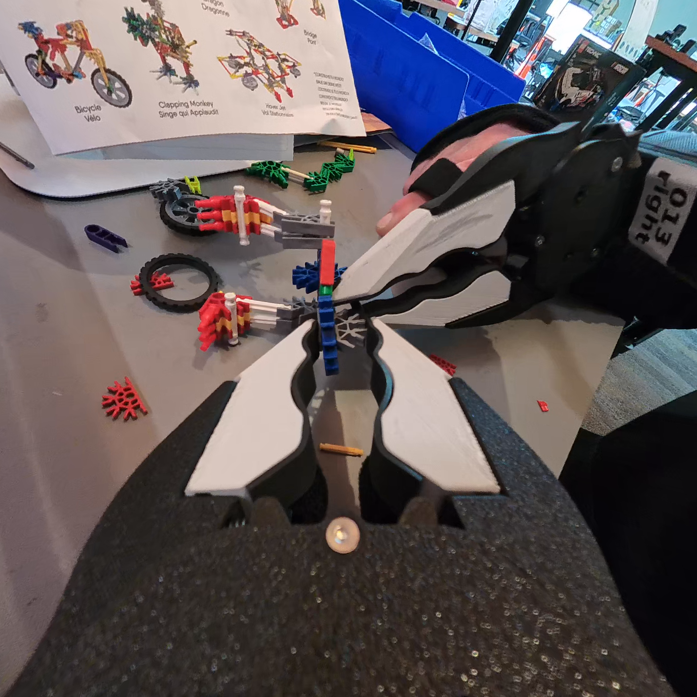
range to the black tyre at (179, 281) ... 197 mm
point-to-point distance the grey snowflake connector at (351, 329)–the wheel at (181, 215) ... 183 mm
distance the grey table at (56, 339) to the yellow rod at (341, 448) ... 162 mm
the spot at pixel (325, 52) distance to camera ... 188 mm
